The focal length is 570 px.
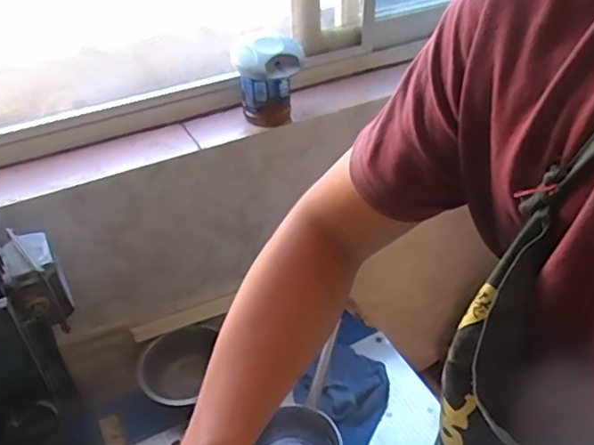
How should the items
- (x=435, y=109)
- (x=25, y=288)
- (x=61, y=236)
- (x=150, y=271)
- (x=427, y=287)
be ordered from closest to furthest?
(x=435, y=109)
(x=25, y=288)
(x=61, y=236)
(x=150, y=271)
(x=427, y=287)

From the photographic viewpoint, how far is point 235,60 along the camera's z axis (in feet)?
3.193

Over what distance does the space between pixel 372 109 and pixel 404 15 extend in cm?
22.6

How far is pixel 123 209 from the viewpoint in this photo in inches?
37.07

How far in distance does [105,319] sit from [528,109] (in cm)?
89.5

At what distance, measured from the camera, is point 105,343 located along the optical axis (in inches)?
41.80

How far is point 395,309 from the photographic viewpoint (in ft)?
4.707

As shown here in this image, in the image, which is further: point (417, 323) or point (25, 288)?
point (417, 323)

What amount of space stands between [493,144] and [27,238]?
0.624 m

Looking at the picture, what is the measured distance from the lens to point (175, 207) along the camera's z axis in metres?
0.985

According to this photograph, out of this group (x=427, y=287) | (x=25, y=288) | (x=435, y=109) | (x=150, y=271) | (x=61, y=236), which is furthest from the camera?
(x=427, y=287)

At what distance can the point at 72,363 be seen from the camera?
1.029 meters

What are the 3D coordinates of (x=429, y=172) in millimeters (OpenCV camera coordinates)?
(89, -34, 378)

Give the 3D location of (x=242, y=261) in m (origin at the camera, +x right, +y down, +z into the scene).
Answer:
(-0.105, 0.075, 1.091)

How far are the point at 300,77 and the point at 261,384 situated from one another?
73.7 centimetres

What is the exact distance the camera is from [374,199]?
0.405m

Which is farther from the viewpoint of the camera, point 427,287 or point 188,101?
point 427,287

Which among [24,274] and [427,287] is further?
[427,287]

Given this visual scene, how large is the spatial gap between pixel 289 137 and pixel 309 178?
0.096m

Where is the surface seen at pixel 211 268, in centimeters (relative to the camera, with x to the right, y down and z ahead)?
(-16.2, 8.7, 107.6)

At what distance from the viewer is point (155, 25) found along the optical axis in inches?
40.77

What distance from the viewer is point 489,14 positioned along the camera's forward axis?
0.982ft

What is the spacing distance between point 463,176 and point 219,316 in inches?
32.80
